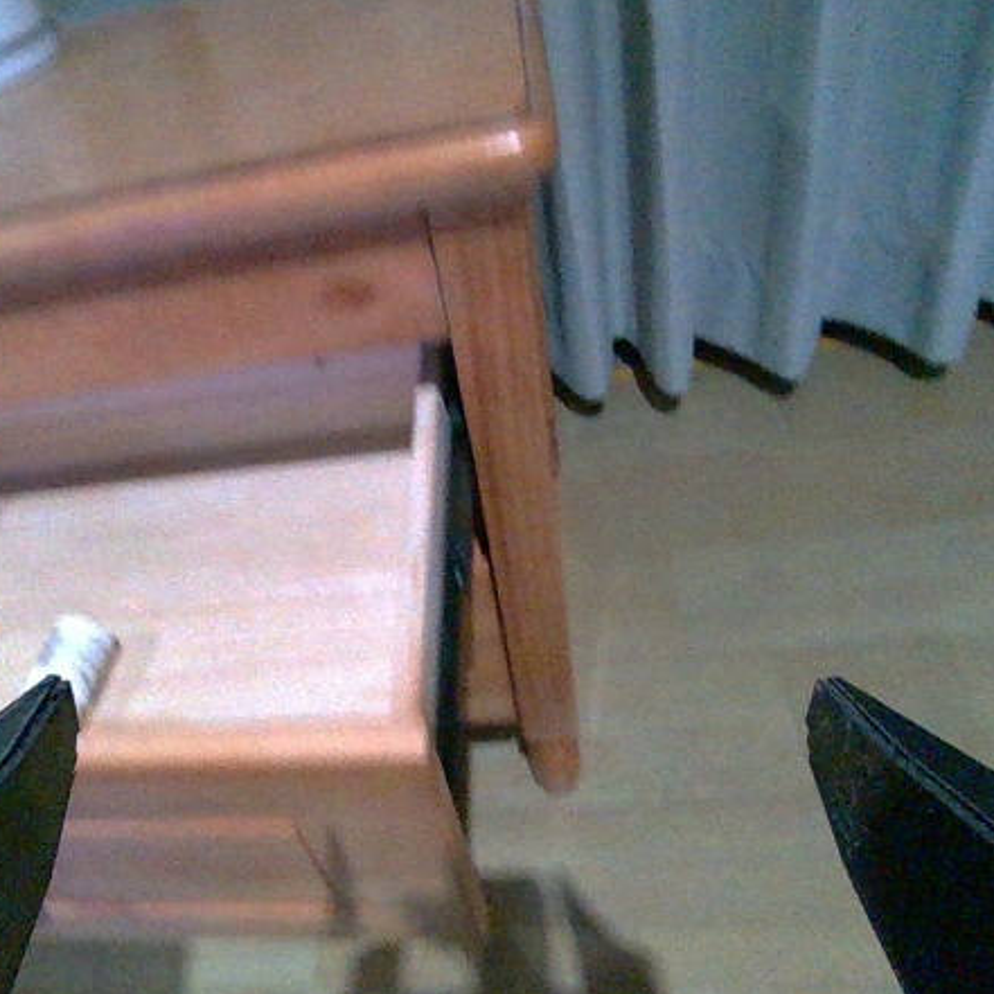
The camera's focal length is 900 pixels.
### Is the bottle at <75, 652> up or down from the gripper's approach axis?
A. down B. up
A

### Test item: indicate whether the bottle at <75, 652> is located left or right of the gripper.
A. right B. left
B

